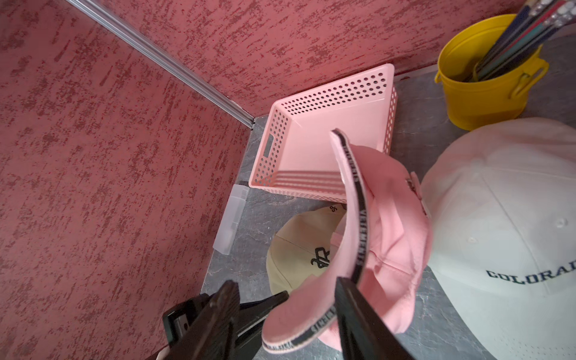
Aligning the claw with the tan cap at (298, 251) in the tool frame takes 0.024 meters to the right and 0.191 meters down.
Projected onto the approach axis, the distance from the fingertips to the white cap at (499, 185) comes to 0.116 meters.
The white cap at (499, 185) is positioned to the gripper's right.
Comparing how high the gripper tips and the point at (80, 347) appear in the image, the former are higher.
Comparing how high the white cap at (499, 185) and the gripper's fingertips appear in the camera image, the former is higher.
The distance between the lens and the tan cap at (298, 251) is 0.368 meters.
